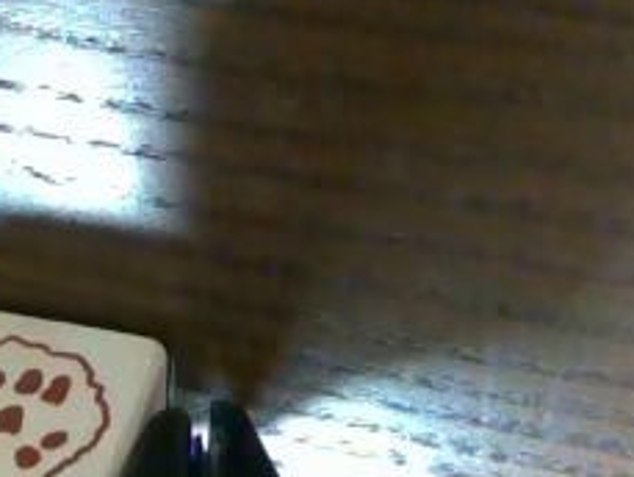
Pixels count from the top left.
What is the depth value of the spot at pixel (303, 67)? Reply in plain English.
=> 8.4 cm or so.
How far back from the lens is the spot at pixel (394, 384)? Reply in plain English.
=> Estimated at 9.9 cm.
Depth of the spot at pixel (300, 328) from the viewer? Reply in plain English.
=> Approximately 9.7 cm.
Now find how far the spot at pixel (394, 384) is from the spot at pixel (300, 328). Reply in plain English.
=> It's about 1.2 cm.
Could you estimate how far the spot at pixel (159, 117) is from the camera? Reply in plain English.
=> About 8.7 cm.
